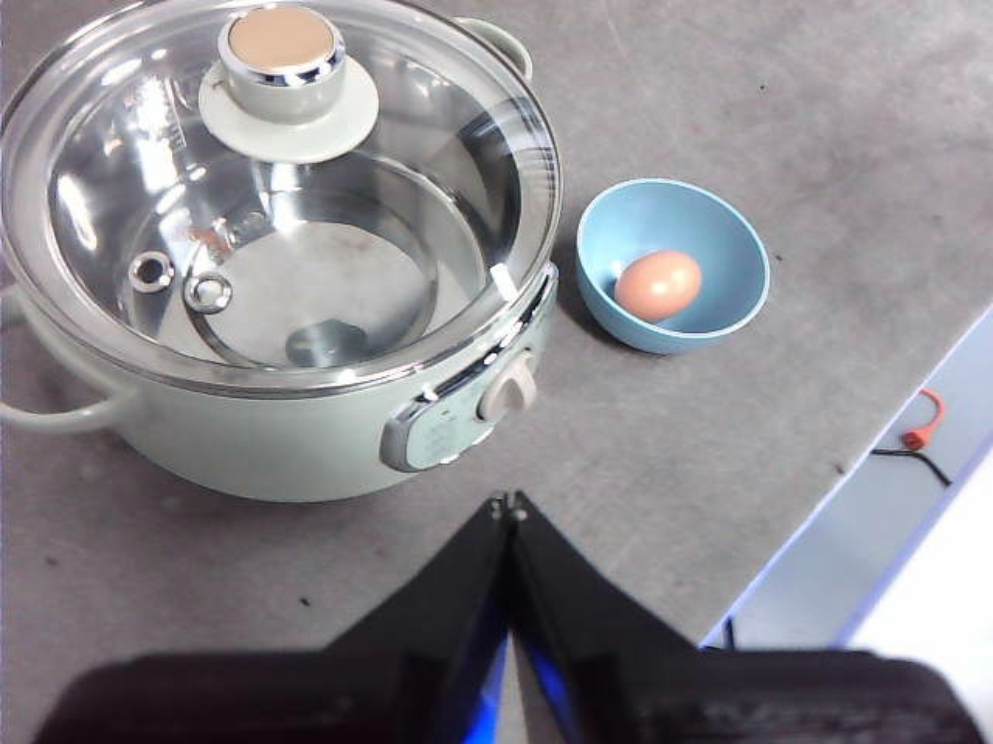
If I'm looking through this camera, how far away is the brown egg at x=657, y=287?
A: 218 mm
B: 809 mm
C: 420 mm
C
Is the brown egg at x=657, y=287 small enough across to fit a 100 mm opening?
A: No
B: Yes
B
